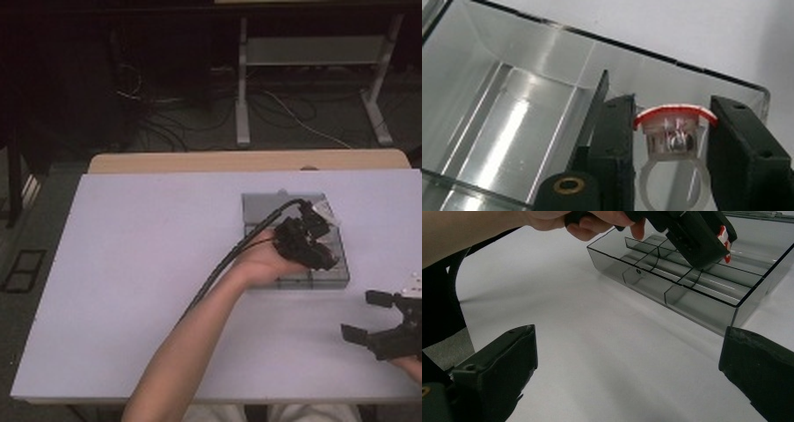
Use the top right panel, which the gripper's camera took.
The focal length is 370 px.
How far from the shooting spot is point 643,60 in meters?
0.14

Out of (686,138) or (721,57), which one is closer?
(686,138)

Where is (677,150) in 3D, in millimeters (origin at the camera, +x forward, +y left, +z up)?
(83, -16, -10)

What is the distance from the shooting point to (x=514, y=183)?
0.16 m

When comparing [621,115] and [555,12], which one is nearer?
[621,115]

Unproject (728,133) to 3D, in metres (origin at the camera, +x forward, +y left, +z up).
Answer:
(0.081, -0.027, -0.006)

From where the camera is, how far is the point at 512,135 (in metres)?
0.17

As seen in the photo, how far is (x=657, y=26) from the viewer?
0.631 ft

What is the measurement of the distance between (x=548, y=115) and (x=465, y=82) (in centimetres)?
4.0

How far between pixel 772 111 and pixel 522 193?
0.400ft

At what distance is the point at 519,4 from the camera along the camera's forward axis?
196 millimetres

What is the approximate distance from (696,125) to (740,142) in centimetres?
1.2

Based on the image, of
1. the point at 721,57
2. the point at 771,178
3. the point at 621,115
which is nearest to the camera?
the point at 771,178

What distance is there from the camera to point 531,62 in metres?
0.17

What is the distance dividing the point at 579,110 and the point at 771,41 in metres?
0.11

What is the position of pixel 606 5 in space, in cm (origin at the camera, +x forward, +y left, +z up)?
(19.7, 0.0, 5.3)

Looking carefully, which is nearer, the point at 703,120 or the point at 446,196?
the point at 703,120

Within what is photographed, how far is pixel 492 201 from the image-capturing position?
6.02 inches

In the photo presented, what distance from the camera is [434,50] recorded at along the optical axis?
0.15 meters

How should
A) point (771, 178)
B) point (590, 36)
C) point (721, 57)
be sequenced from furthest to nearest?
1. point (721, 57)
2. point (590, 36)
3. point (771, 178)

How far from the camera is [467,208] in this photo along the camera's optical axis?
15.4 cm

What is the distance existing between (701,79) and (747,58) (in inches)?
2.61
